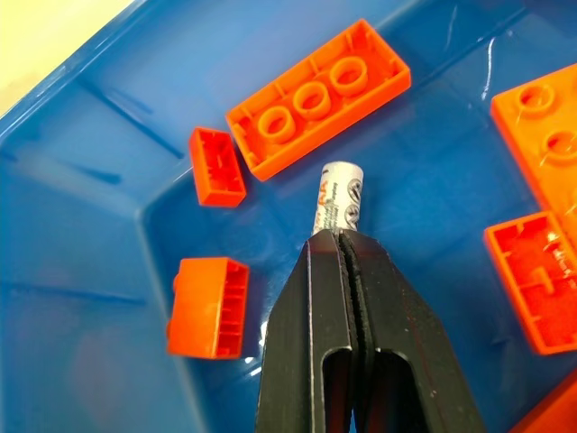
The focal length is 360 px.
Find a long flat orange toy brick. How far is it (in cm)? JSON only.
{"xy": [318, 96], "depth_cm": 13.2}
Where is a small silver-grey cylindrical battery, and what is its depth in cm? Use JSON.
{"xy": [338, 200], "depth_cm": 11.1}
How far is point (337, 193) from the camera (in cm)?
11.2
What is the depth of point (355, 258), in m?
0.078
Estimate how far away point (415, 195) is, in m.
0.118
